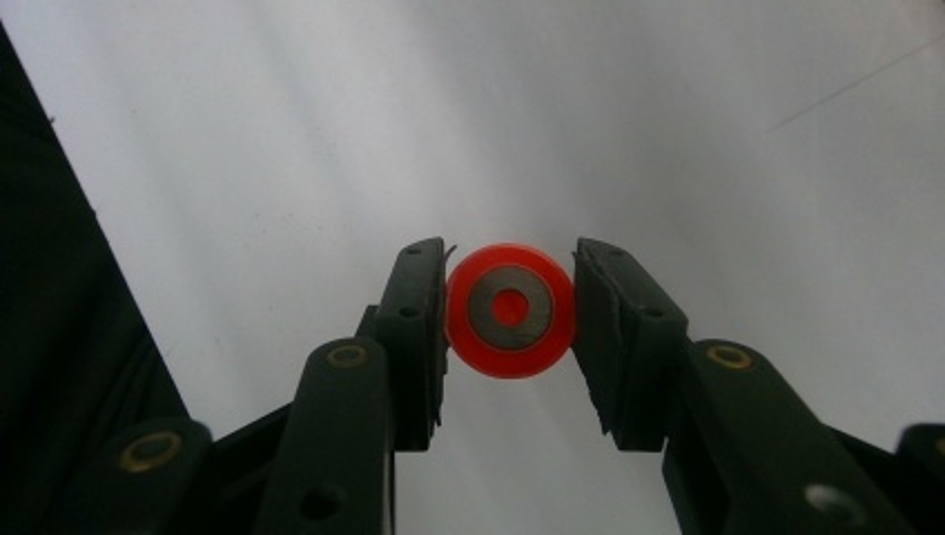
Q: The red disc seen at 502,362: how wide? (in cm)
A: Probably around 2.3 centimetres.
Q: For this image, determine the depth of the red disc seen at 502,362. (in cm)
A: Close to 8.5 centimetres.
